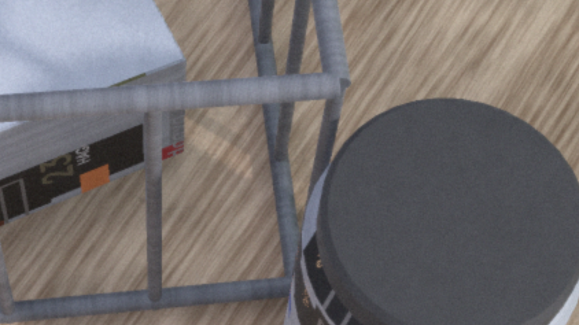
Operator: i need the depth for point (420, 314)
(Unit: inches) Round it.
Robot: 16 inches
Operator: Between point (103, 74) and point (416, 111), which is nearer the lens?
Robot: point (416, 111)
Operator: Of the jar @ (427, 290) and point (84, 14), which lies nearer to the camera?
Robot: the jar @ (427, 290)
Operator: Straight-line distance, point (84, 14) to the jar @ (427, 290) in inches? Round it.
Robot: 7 inches
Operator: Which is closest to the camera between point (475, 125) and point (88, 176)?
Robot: point (475, 125)
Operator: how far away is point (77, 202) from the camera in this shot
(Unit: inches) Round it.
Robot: 22 inches
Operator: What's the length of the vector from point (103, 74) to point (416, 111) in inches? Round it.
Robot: 5 inches
